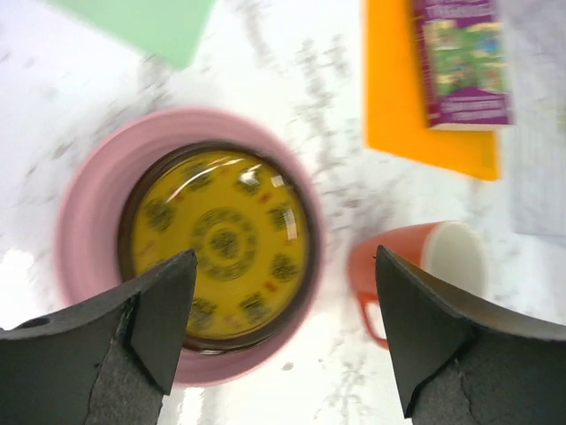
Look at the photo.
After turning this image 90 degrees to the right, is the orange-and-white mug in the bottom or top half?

Bottom

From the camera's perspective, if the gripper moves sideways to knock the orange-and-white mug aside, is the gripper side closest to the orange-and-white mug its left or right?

Right

